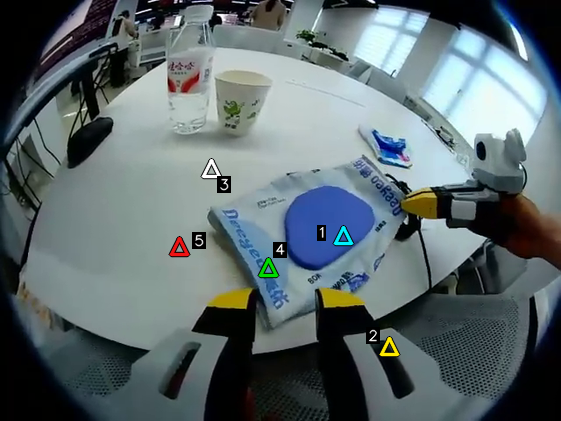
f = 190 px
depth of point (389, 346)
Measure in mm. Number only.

47

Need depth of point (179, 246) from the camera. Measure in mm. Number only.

135

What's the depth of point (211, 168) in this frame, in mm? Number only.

189

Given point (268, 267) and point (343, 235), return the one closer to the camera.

point (268, 267)

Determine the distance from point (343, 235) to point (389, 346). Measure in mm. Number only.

129

